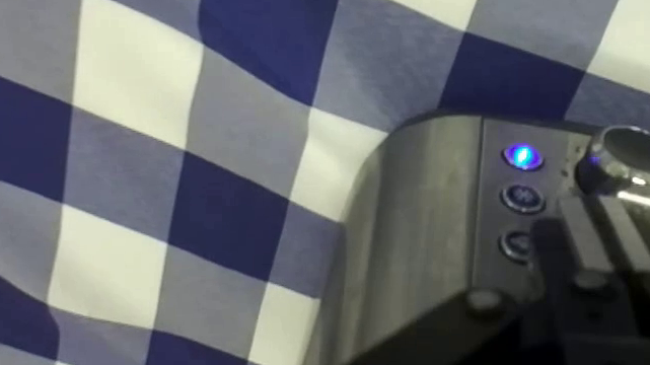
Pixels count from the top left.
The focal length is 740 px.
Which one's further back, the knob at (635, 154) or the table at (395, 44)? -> the table
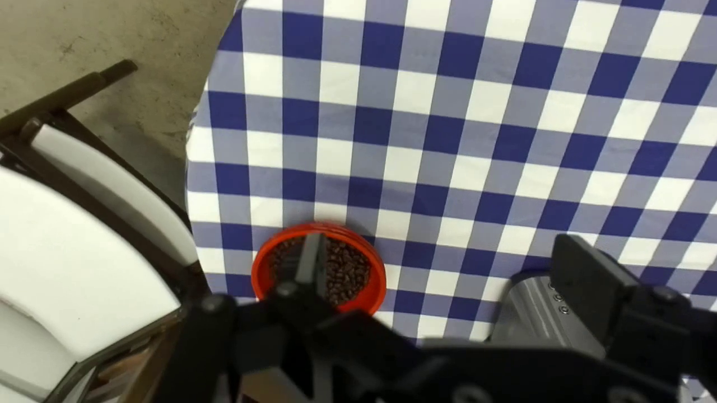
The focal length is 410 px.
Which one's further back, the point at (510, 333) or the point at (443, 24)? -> the point at (510, 333)
